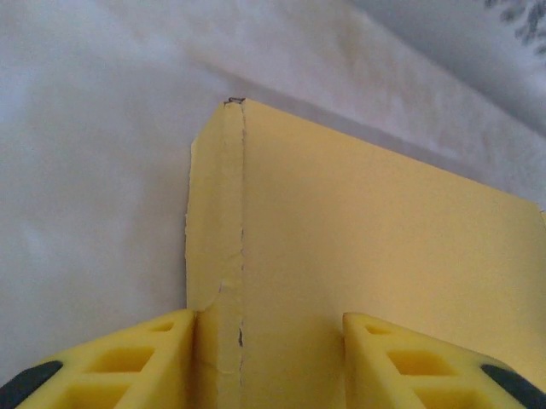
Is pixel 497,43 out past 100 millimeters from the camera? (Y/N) Y
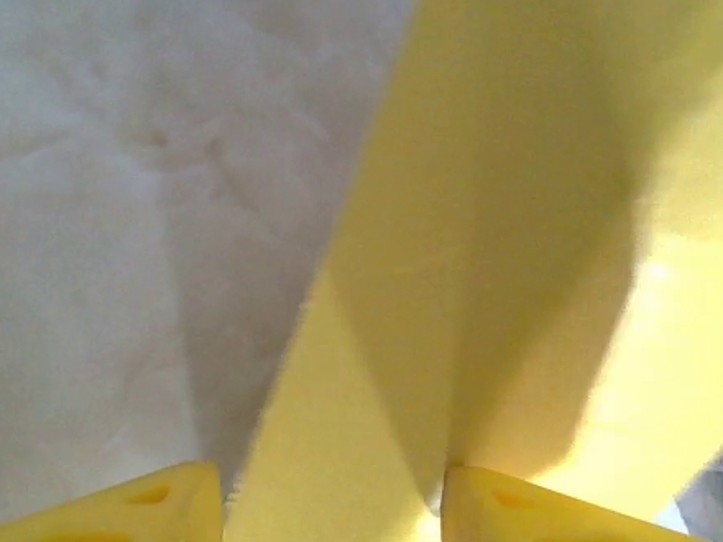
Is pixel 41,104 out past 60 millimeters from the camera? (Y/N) Y
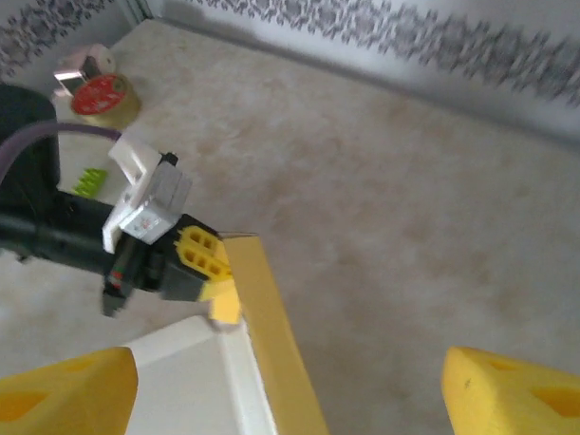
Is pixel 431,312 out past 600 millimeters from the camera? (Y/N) N
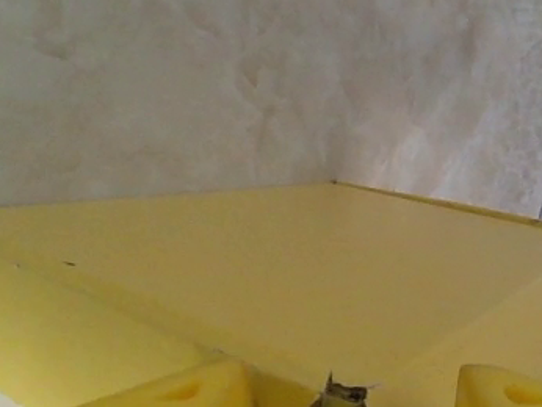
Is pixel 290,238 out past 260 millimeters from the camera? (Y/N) N
